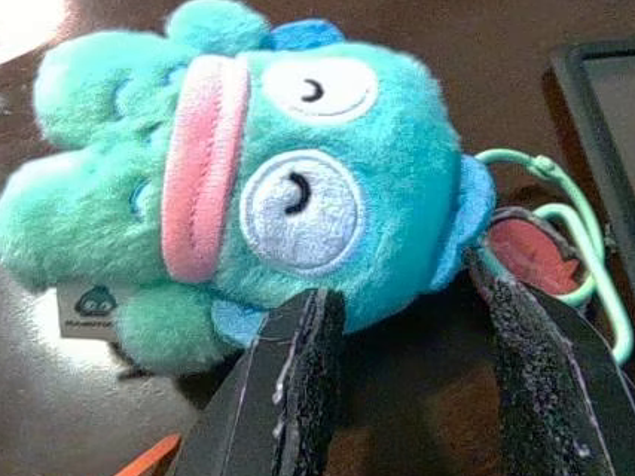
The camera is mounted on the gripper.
how far the teal plush keychain near (x=246, y=183) from the small red tag near (x=531, y=255) 7 centimetres.
Which is farther from the spot the photo was taken from, the teal plush keychain near (x=246, y=183) or the small red tag near (x=531, y=255)? The small red tag.
Guess how far the spot at (x=539, y=383) is from the lens. 8 centimetres.
Camera-wise, the spot at (x=256, y=380) or the spot at (x=434, y=30), which is closer? The spot at (x=256, y=380).
How far into the scene is the spot at (x=39, y=383), counting from the camera? 14 centimetres.
What's the camera depth reading for the spot at (x=564, y=423)? 7 centimetres.
